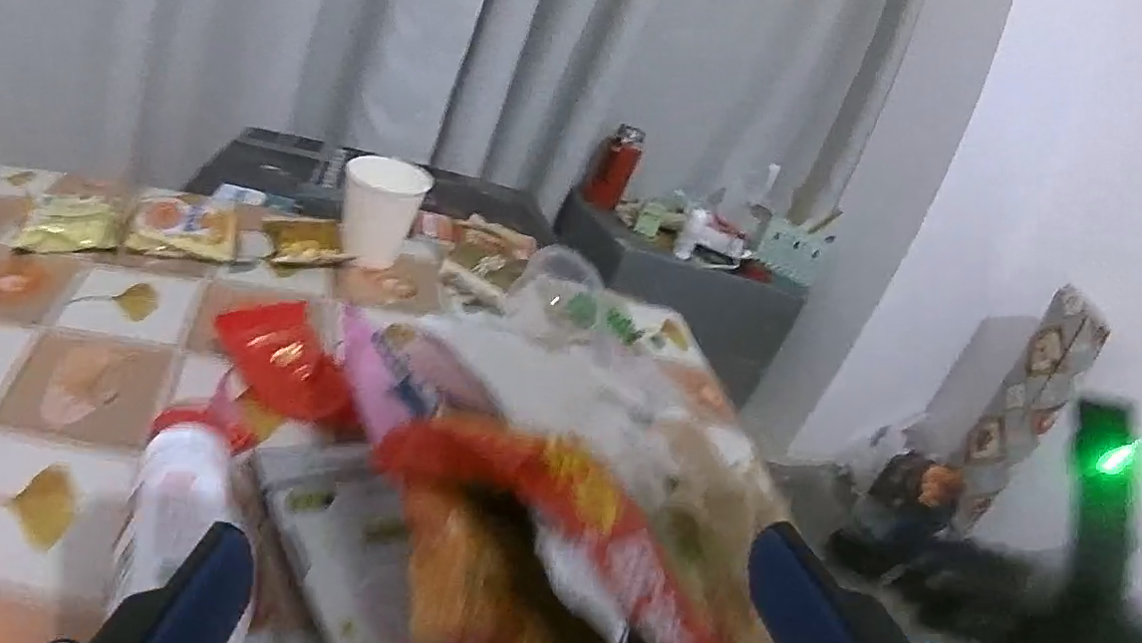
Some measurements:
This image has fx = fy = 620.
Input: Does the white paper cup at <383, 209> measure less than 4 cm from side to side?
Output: no
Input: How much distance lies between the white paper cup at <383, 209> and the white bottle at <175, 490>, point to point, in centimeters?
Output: 35.9 cm
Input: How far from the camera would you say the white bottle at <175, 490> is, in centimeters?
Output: 21.2 cm
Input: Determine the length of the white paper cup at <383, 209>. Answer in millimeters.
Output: 104 mm
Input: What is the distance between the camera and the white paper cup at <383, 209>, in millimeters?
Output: 519 mm
